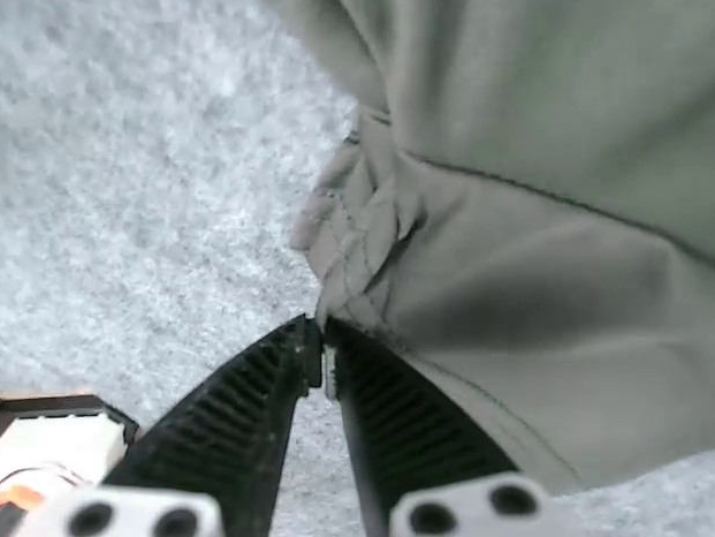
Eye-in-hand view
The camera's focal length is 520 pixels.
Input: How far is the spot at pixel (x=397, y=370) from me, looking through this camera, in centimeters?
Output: 11.1 cm
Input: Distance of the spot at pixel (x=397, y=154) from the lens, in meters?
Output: 0.114 m
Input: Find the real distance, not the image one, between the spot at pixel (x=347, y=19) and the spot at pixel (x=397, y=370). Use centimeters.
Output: 7.1 cm
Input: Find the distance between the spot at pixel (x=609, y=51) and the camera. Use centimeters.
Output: 9.3 cm
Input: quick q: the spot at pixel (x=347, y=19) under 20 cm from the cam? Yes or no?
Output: yes
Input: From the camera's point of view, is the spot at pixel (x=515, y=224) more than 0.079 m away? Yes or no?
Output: yes
